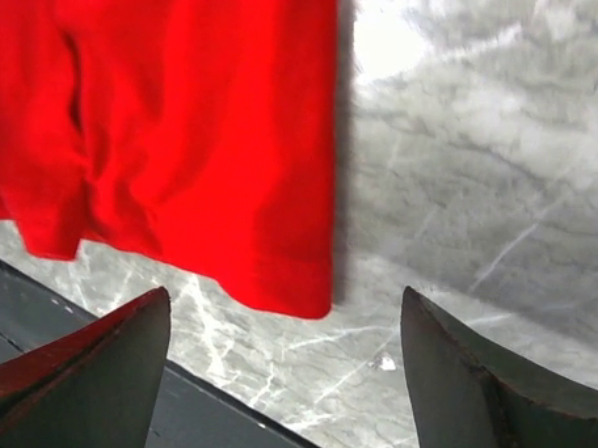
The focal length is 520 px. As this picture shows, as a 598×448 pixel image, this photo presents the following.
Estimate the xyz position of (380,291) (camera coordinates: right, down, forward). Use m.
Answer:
(0.028, 0.023, 0.174)

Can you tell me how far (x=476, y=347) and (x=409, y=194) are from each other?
0.06 meters

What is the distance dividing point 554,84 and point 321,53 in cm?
5.7

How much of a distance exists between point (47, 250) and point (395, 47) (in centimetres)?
15.6

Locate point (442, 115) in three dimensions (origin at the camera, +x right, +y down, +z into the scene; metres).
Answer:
(0.037, -0.028, 0.135)

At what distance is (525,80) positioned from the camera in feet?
0.40

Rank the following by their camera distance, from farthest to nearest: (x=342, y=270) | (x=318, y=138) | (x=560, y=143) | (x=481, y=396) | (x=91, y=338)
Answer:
(x=342, y=270), (x=318, y=138), (x=560, y=143), (x=91, y=338), (x=481, y=396)

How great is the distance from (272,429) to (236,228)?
12.4cm

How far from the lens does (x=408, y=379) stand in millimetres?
133

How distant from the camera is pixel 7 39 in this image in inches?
7.80

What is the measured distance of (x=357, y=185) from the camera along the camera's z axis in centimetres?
15.8

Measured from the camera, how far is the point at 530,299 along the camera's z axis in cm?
14.8

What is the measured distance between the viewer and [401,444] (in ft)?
0.68

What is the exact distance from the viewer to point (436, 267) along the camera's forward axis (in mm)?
158

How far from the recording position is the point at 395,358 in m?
0.18

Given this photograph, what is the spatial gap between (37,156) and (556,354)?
207mm

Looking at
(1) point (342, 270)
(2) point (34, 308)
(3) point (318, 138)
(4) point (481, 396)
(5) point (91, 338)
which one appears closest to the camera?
(4) point (481, 396)

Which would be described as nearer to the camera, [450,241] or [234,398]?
[450,241]

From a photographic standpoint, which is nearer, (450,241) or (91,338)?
(91,338)

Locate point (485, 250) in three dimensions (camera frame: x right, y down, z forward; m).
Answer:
(0.054, 0.008, 0.147)

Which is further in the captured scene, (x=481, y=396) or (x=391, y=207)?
(x=391, y=207)

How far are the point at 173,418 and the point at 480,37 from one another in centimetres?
25.7

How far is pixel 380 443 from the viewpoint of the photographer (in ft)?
0.70
